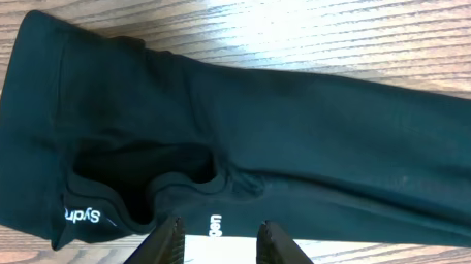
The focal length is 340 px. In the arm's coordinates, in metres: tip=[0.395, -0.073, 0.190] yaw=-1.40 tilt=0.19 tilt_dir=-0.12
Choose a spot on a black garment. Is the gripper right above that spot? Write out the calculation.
Black garment: pixel (147, 134)
Spot straight below the gripper: (209, 93)
Gap right in the image ≈ -0.051 m
Gap up in the image ≈ -0.034 m
Image right, in the arm's axes = (cos(yaw), sin(yaw)) = (cos(-1.40), sin(-1.40)) = (0.170, -0.985)
Image up, in the arm's axes = (-sin(yaw), cos(yaw)) = (0.985, 0.170)
Move = gap right · image right + gap up · image up = -0.051 · (0.170, -0.985) + (-0.034) · (0.985, 0.170) = (-0.042, 0.044) m
Goal = tip + move = (0.395, -0.073) + (-0.042, 0.044) = (0.353, -0.029) m
Distance to move = √((-0.042)² + 0.044²) = 0.061 m
Lined up (within 0.02 m)? 0.061 ≥ 0.02, so no
